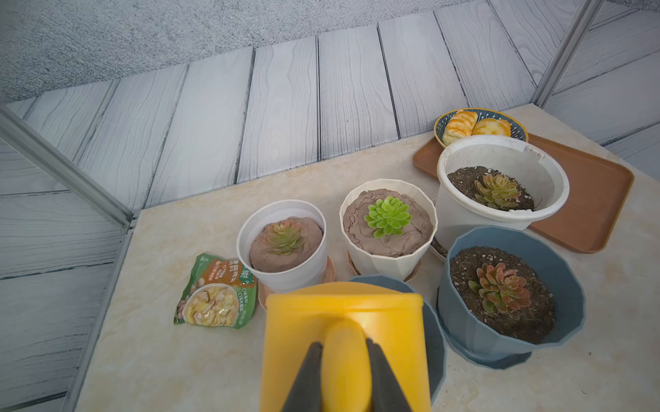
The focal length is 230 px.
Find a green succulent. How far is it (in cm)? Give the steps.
Pixel: (388, 216)
Endpoints: (367, 221), (408, 212)
Size in the image = sqrt((408 - 367)**2 + (221 - 212)**2) = 42 px
True size ~ 5.8 cm
Depth = focal length * true size / size in the image = 230 * 5.8 / 42 = 31.8 cm
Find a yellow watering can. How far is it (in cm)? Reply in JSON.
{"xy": [344, 346], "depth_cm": 6.5}
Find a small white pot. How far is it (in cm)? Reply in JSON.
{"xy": [370, 263], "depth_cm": 30.8}
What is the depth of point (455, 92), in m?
0.605
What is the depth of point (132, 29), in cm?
37.5
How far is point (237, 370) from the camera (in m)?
0.341
